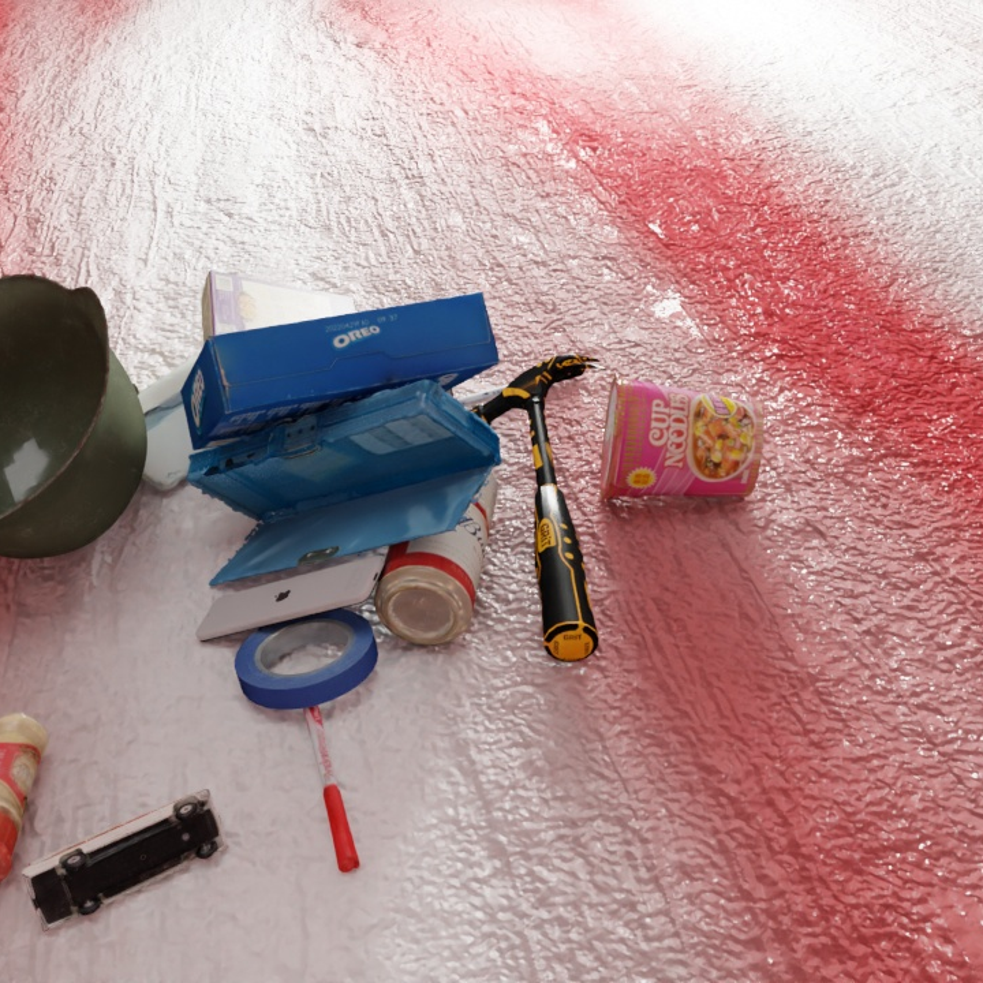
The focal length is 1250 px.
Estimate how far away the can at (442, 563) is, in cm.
89.2
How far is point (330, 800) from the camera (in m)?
0.752
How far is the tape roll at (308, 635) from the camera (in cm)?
83.1
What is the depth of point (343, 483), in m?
0.836
